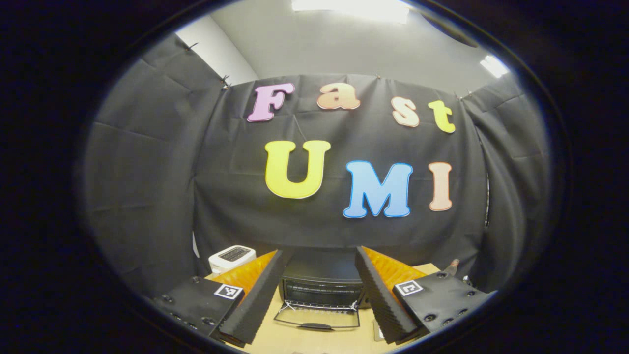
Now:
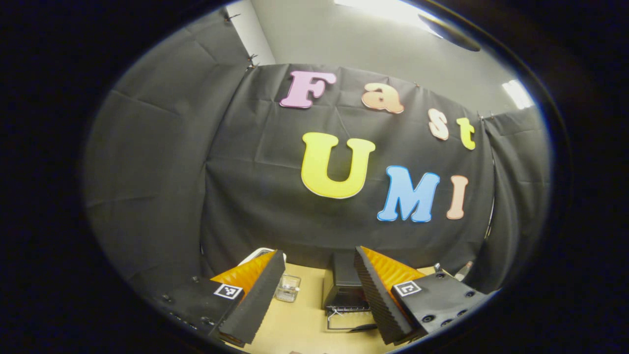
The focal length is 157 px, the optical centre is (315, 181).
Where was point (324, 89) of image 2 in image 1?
[284, 100]
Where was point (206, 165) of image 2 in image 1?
[194, 180]
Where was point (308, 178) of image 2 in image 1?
[271, 182]
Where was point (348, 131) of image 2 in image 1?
[305, 134]
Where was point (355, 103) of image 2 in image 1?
[312, 107]
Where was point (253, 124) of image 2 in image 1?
[226, 141]
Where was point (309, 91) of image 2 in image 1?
[271, 104]
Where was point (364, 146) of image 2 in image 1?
[320, 147]
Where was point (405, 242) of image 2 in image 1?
[381, 239]
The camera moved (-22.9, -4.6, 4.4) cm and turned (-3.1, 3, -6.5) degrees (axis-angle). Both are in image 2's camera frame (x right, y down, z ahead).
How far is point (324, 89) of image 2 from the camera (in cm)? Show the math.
Match in image 1: (284, 100)
Lens distortion: too large to triangulate
Depth ≈ 77.7 cm
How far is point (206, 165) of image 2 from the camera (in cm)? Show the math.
Match in image 1: (194, 180)
Lens distortion: too large to triangulate
Depth ≈ 74.4 cm
